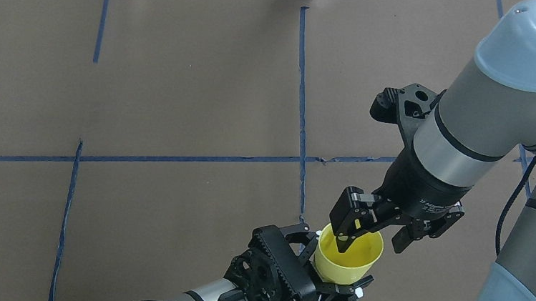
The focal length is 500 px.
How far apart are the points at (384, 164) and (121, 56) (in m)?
0.553
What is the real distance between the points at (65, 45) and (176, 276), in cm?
53.0
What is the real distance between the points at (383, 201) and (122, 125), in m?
0.606
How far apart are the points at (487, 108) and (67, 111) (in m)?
0.812
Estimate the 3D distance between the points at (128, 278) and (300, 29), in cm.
57.9
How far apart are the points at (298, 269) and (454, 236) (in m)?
0.451
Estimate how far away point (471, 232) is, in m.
0.854
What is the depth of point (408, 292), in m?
0.815
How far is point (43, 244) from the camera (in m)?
0.833
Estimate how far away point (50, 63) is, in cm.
97.2
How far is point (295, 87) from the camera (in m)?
0.948
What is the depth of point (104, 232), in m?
0.845
